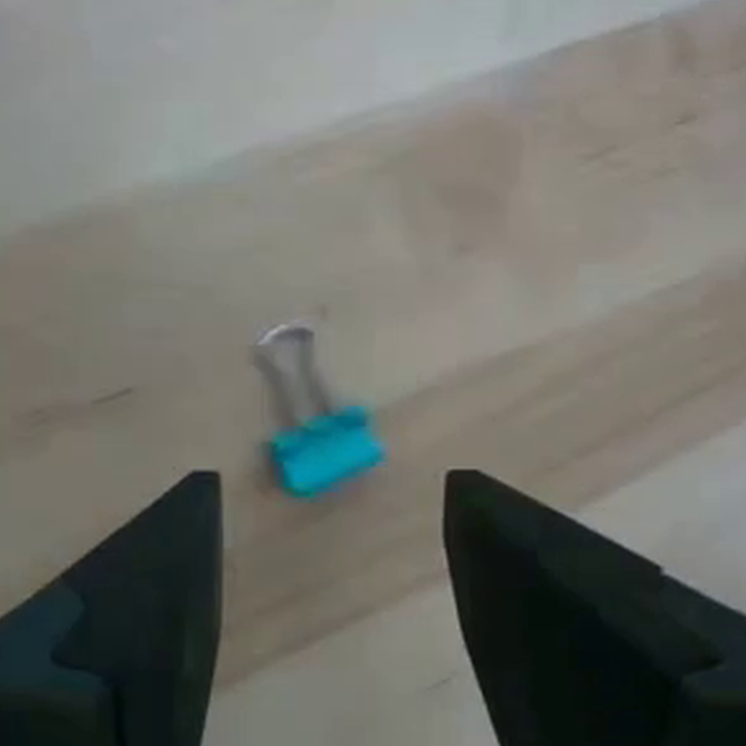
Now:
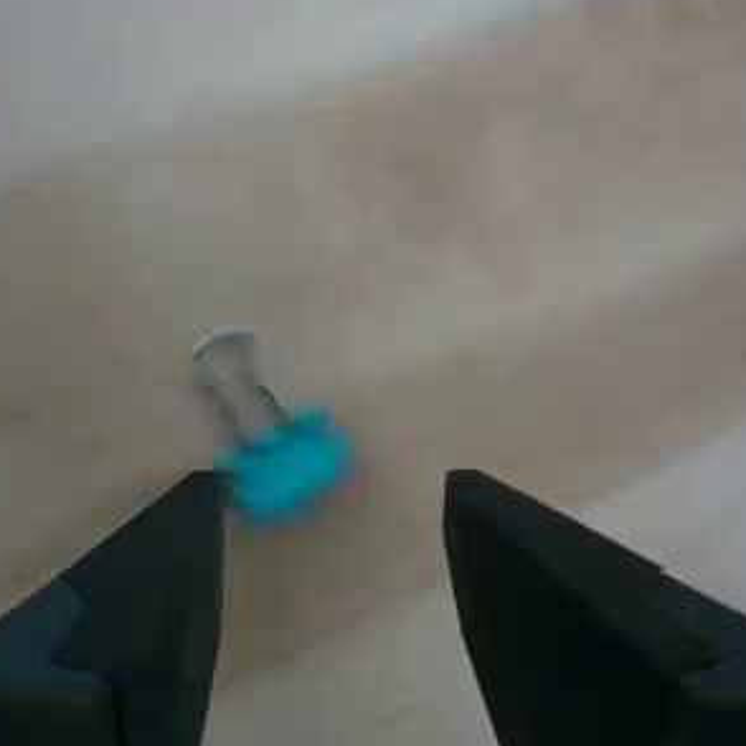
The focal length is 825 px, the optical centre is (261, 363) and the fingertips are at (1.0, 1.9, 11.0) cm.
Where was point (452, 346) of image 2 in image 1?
[485, 345]
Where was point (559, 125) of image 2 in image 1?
[584, 151]
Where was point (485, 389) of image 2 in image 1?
[513, 385]
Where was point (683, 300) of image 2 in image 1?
[695, 307]
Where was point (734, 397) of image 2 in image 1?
[741, 396]
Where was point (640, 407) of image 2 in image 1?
[652, 405]
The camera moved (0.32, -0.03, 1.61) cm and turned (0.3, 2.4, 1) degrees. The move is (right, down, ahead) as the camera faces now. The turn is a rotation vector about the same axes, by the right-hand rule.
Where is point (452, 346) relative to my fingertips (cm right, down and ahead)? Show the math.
Match in image 1: (485, 345)
Lens distortion: small
With the camera's turn undone = (485, 345) rotated by (-0.3, -2.4, -1) degrees = (448, 346)
Shift in x = 448 - 452 = -4 px, too small to triangulate
Depth by eye ≈ 11.6 cm
Right of the camera = (x - centre x) * depth / focal length = (452 - 261) * 11.6 / 825 = 2.7 cm
Down from the camera = (y - centre y) * depth / focal length = (346 - 363) * 11.6 / 825 = -0.2 cm
Offset = (right, down, depth) - fingertips = (2.7, -0.2, 11.6) - (1.0, 1.9, 11.0) = (1.7, -2.1, 0.6) cm
Is that point where the fingertips would close? maybe
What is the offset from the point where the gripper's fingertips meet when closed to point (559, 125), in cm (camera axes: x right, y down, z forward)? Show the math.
Match in image 1: (584, 151)
Lens distortion: small
With the camera's turn undone = (584, 151) rotated by (-0.3, -2.4, -1) degrees = (541, 154)
Shift in y = 154 - 125 = 29 px
Pixels from centre = 154 - 363 = -209 px
Depth = (focal length * move down - pixels from centre * move ahead) / shift = (825 * (-0.03) - (-209) * 1.61) / 29 = (-24.75 - (-336.49)) / 29 = 311.74 / 29 = 10.7 cm
Right of the camera = (x - centre x) * depth / focal length = (559 - 261) * 10.7 / 825 = 3.9 cm
Down from the camera = (y - centre y) * depth / focal length = (125 - 363) * 10.7 / 825 = -3.1 cm
Offset = (right, down, depth) - fingertips = (3.9, -3.1, 10.7) - (1.0, 1.9, 11.0) = (2.9, -5.0, -0.3) cm
Is that point where the fingertips would close? no
